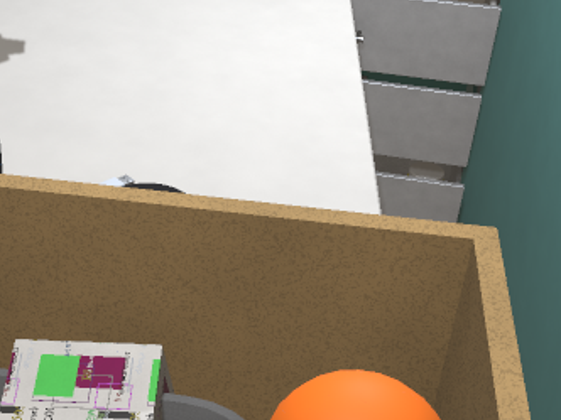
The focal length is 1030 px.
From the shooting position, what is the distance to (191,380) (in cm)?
54.9

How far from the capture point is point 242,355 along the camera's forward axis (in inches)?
21.10

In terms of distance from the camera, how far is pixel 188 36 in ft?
3.816

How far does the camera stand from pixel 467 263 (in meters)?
0.493

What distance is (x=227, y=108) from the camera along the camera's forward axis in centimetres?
102.8

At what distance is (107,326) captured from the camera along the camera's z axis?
532mm

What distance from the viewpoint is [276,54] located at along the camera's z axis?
1139 mm
